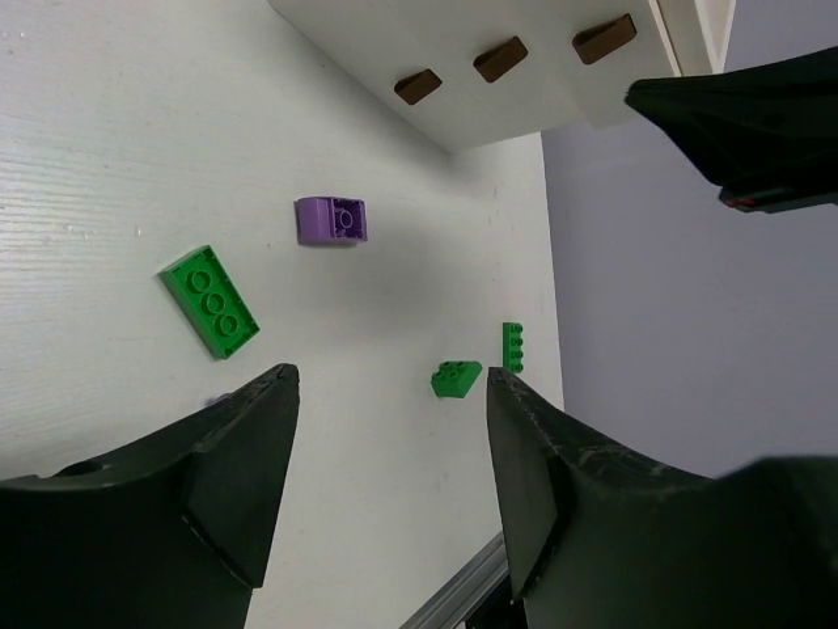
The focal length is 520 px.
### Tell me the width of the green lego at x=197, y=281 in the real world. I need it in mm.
Roughly 33 mm

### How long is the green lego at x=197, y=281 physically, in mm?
Roughly 65 mm

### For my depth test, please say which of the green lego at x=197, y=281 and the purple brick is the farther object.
The purple brick

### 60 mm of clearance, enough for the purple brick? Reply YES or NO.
YES

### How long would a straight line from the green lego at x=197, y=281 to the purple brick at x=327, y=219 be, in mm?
Roughly 110 mm

